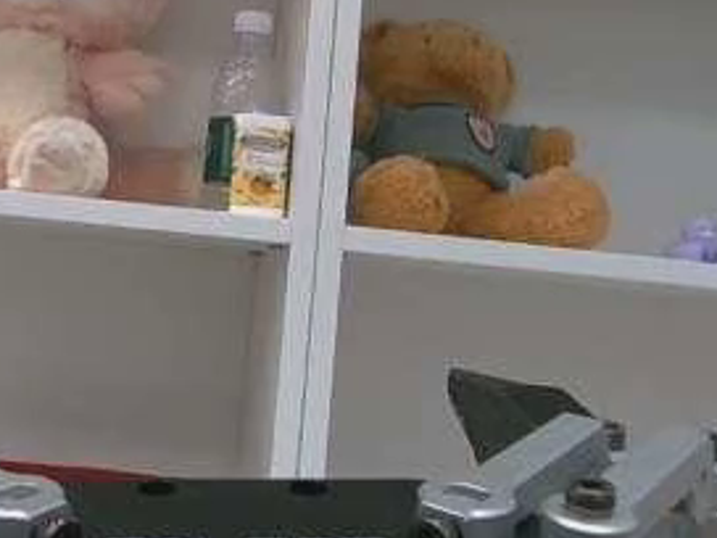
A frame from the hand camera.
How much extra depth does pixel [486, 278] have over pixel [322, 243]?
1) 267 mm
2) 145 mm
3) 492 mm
1
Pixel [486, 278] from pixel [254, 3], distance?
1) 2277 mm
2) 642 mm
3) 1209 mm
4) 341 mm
4
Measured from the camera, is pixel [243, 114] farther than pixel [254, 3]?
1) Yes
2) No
2
